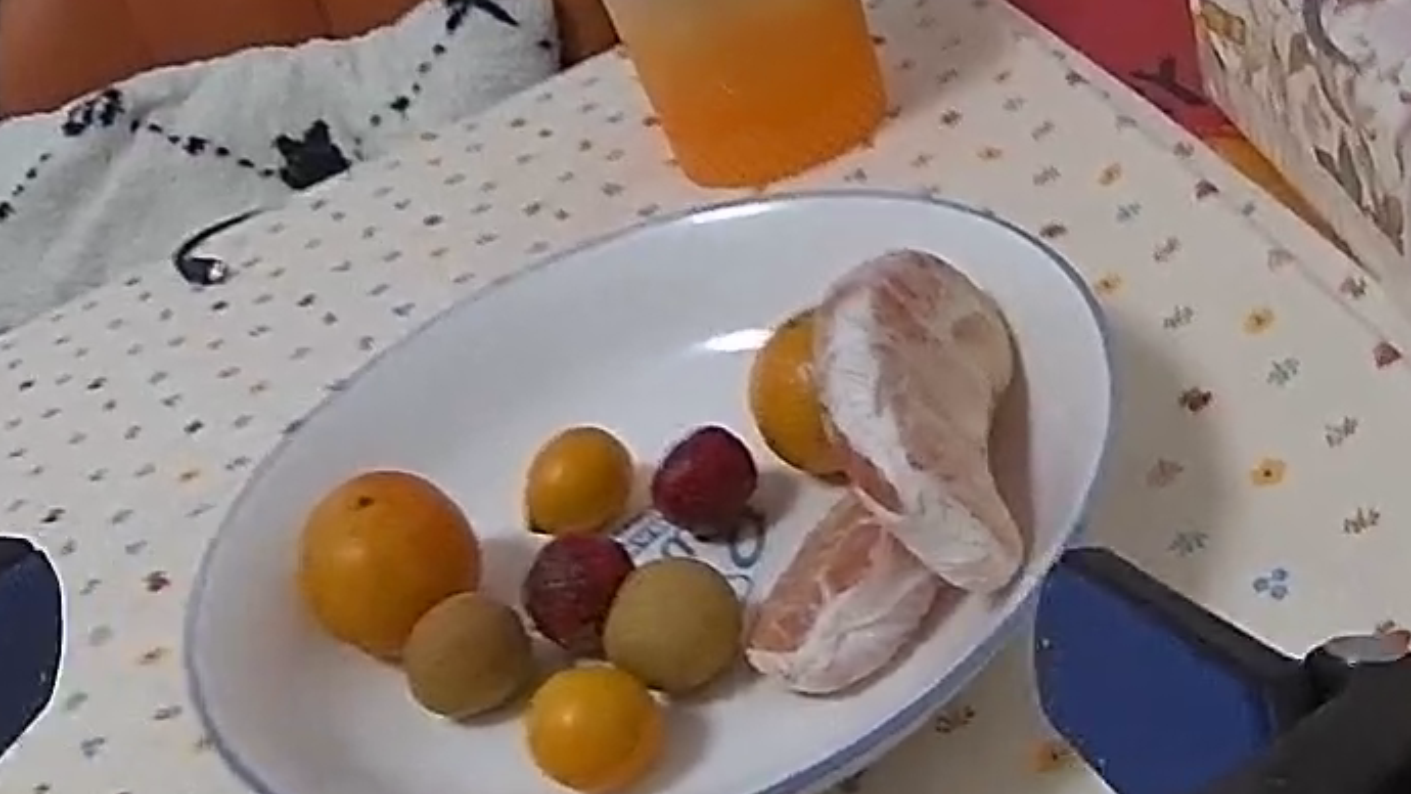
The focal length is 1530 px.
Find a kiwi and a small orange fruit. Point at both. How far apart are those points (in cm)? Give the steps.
Kiwi: pixel (469, 659), depth ≈ 30.9 cm
Small orange fruit: pixel (389, 549), depth ≈ 33.1 cm
Gap across the image ≈ 2.6 cm
Depth gap = 33.1 − 30.9 = 2.2 cm
Distance = √(gap across the image² + depth gap²) = √(2.6² + 2.2²) = 3.4 cm
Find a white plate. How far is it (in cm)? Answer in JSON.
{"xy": [639, 336], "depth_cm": 39.9}
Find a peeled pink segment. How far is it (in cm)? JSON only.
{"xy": [911, 346], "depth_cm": 29.8}
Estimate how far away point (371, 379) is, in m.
0.400
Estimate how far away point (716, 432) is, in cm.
33.9
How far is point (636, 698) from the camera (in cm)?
27.9
